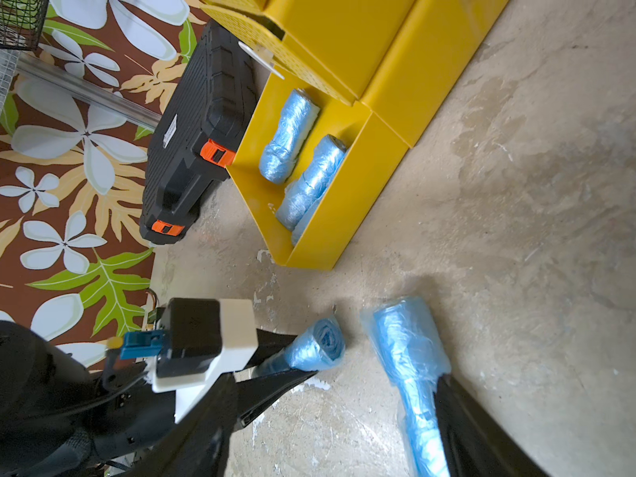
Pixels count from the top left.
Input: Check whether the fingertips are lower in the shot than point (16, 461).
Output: no
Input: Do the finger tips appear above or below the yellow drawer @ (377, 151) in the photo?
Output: below
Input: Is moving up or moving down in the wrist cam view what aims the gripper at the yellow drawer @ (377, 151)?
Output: up
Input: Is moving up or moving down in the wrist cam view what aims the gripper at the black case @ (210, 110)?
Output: up
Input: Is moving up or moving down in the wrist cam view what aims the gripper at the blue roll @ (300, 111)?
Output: up
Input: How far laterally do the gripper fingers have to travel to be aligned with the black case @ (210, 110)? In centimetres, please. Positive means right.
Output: -18.4
